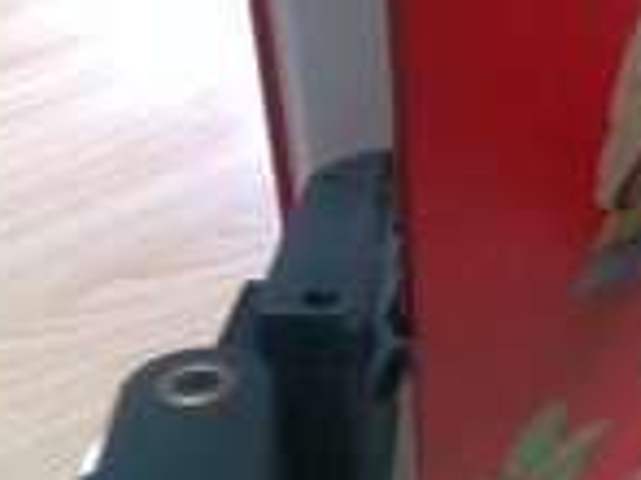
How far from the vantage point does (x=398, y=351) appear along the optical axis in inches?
3.27

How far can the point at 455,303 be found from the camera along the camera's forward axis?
0.086m

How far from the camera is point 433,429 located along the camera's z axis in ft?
0.312

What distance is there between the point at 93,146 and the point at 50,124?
2.3cm

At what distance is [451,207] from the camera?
7.8 cm

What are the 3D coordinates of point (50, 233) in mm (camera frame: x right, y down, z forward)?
(-83, -3, 310)

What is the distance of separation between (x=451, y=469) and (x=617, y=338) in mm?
24

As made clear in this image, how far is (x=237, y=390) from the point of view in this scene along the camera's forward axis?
66 millimetres

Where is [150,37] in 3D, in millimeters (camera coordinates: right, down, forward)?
(-68, -83, 392)

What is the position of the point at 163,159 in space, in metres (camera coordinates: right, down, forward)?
(-0.052, -0.028, 0.333)

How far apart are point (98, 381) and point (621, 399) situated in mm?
176

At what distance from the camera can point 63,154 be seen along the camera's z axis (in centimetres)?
33.9

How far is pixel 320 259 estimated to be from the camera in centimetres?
7.6

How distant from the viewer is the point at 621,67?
7.9 centimetres

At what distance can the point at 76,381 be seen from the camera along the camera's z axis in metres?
0.266

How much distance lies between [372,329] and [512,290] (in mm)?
19

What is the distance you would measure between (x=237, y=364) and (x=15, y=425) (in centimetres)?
20.5

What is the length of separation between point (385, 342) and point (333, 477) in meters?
0.012
